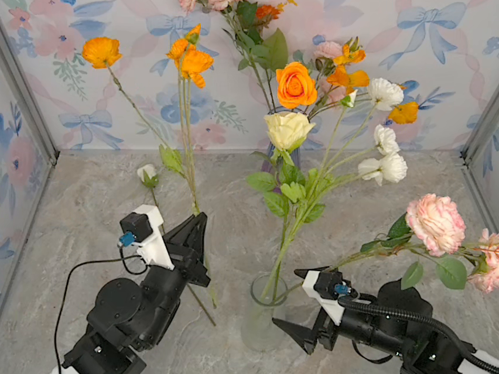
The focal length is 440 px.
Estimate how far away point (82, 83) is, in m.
1.10
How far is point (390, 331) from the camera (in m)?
0.61
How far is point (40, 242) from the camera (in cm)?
105.0
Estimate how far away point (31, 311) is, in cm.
93.9
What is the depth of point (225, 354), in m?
0.88
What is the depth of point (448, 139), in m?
1.24
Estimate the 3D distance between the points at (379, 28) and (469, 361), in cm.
73.7
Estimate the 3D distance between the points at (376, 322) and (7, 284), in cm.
84.3
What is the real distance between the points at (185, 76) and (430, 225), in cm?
37.3
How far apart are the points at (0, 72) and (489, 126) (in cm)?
123.6
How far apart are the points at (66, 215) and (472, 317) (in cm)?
97.1
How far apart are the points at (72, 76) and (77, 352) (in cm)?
74.5
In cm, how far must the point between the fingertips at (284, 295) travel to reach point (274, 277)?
3.7
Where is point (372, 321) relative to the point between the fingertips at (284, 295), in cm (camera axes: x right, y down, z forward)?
12.5, 2.2, -7.8
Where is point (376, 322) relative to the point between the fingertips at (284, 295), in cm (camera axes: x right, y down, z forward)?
12.2, 1.5, -11.0
